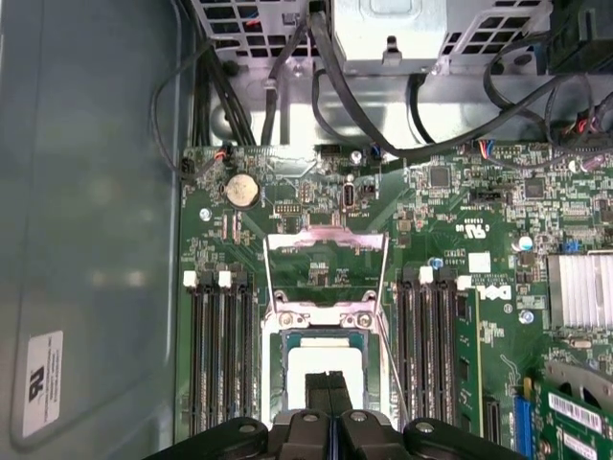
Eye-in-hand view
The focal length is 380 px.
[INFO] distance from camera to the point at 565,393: 18.6 cm
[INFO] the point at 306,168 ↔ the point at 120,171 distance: 11.0 cm
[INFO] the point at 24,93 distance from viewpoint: 11.5 cm
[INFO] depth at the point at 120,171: 17.2 cm
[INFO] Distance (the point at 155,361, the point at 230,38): 19.5 cm
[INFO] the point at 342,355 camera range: 21.9 cm
